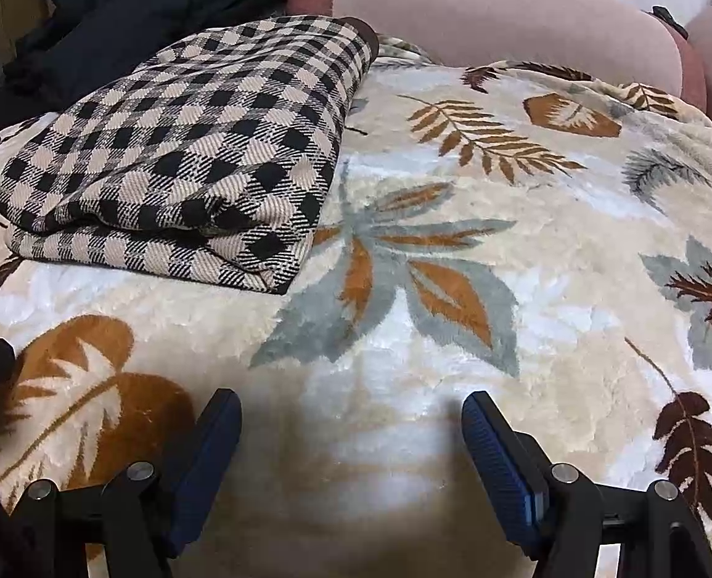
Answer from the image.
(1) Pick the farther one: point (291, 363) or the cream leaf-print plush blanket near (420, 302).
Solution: The cream leaf-print plush blanket near (420, 302)
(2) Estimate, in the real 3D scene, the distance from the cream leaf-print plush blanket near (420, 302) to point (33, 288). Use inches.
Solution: ~8.3 in
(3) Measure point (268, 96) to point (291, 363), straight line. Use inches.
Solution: ~5.7 in
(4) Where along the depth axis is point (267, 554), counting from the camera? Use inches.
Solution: ~3.6 in
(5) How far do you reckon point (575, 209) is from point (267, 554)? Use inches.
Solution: ~10.2 in
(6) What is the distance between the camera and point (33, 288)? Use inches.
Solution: ~6.2 in
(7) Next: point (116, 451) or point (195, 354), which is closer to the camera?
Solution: Point (116, 451)
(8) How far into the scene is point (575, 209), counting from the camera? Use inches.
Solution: ~8.8 in
